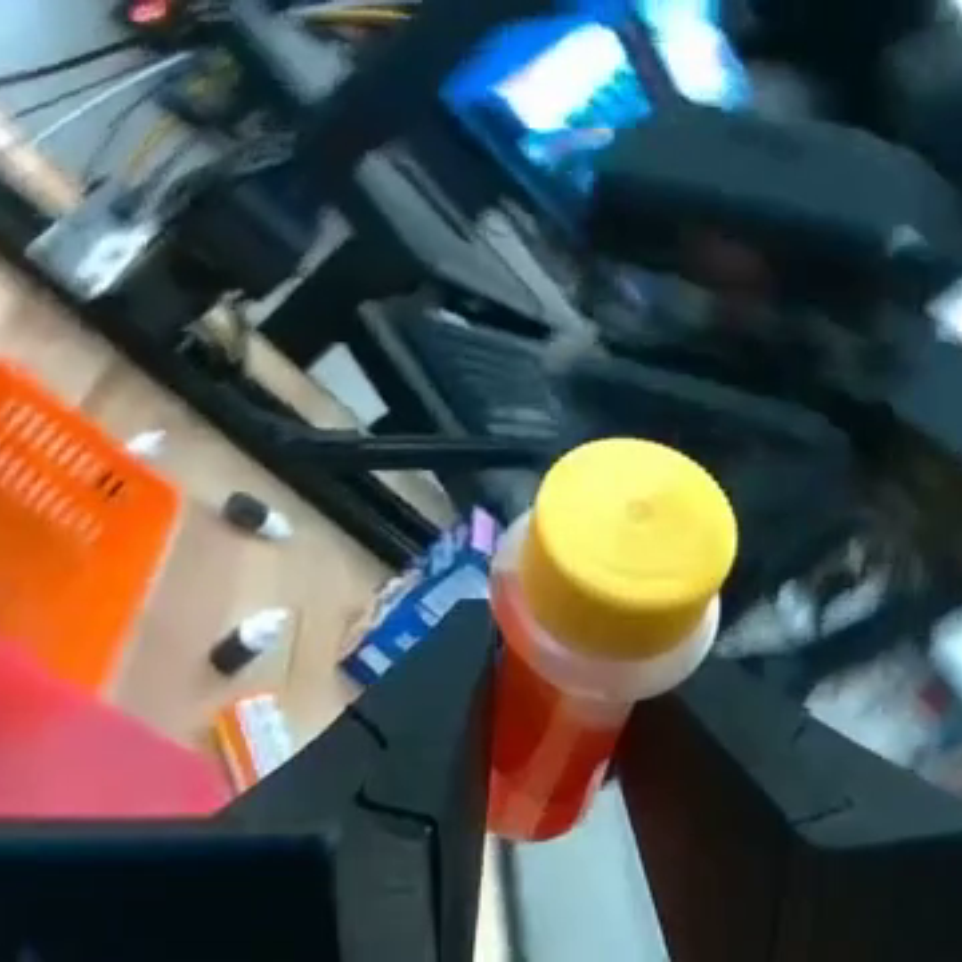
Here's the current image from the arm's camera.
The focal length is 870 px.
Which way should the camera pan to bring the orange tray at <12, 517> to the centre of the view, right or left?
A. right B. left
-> B
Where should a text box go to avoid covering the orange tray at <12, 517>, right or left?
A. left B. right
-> B
